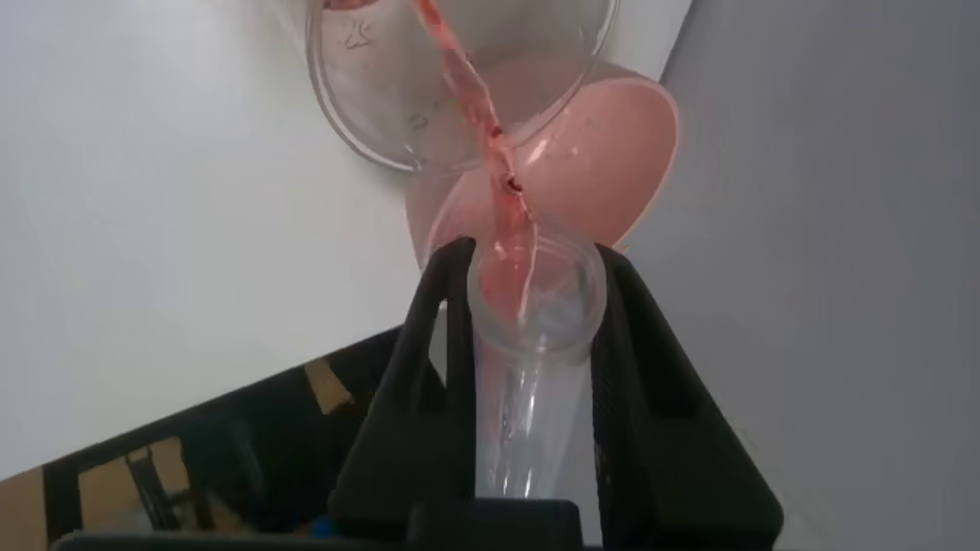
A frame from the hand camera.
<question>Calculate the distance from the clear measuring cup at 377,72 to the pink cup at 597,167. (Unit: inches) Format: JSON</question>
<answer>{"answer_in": 5.5}</answer>
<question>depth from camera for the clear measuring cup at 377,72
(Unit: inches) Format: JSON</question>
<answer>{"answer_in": 8.8}</answer>
